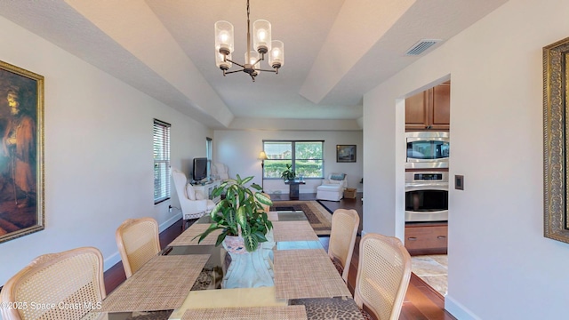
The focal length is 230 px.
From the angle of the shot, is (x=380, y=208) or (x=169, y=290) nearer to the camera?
(x=169, y=290)

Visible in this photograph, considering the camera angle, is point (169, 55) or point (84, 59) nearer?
point (84, 59)

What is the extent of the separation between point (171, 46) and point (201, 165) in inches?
136

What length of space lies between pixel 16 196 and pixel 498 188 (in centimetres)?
346

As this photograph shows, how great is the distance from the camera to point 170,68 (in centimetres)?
293

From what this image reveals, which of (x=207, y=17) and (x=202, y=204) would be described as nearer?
(x=207, y=17)

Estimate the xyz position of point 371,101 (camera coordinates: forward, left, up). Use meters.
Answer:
(3.38, -1.26, 0.84)

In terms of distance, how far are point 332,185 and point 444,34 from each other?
231 inches

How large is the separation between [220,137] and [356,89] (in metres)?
6.00

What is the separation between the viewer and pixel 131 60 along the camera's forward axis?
236 cm

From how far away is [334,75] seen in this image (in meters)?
3.00

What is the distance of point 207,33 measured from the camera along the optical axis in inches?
102

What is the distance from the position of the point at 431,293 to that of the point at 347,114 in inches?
226

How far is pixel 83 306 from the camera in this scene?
1021 millimetres

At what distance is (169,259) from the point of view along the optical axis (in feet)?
4.47

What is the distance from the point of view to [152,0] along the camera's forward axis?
207 cm

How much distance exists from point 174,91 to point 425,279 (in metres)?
3.96

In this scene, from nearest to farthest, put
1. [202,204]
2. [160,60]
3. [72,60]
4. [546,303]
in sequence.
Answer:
[546,303]
[72,60]
[160,60]
[202,204]

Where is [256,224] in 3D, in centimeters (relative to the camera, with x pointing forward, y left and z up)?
(130, 16, -36)

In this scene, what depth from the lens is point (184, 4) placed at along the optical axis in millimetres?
2102

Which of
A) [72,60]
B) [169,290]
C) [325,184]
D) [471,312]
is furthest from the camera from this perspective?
[325,184]

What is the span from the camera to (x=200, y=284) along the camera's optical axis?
1107 mm

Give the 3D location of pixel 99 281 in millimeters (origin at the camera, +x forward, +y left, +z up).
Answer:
(1135, 903, -591)
